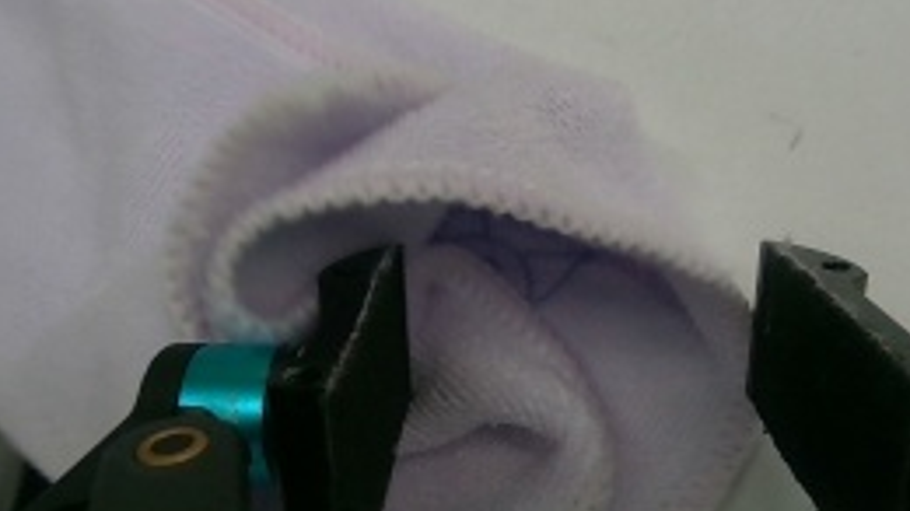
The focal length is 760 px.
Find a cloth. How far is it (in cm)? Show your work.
Position in the image: (110, 113)
Endpoints: (21, 449), (423, 11)
Apparent size = √((423 − 21)² + (449 − 11)²) = 595 px
Actual size ≈ 11.0 cm
Distance from the camera = focal length × actual size ÷ apparent size = 760 × 11.0 ÷ 595 = 14.1 cm
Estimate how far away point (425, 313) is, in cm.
10.6
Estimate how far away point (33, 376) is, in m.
0.122
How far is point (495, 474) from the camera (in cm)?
9.7
